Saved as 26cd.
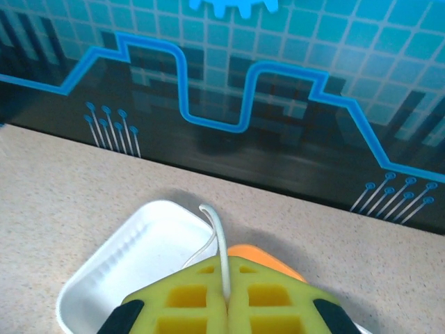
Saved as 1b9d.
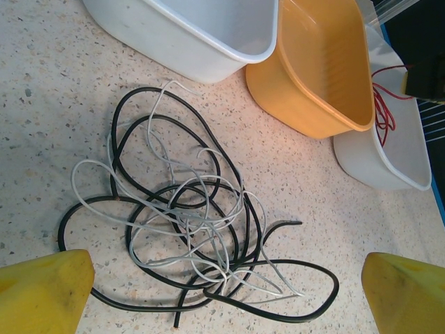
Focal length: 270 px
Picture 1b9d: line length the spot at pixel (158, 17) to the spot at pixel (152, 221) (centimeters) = 14
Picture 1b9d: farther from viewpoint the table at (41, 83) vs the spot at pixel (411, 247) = spot at pixel (411, 247)
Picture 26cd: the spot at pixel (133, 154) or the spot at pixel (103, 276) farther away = spot at pixel (133, 154)
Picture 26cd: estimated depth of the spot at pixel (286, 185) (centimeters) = 59
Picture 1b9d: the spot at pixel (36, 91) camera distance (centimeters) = 17
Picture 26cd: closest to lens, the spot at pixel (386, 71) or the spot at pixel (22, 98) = spot at pixel (386, 71)
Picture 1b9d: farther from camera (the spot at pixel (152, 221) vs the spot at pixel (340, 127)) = spot at pixel (340, 127)
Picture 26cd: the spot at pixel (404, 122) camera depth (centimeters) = 41
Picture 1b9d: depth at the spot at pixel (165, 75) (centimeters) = 24
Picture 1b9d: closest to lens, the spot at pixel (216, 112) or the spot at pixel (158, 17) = spot at pixel (158, 17)
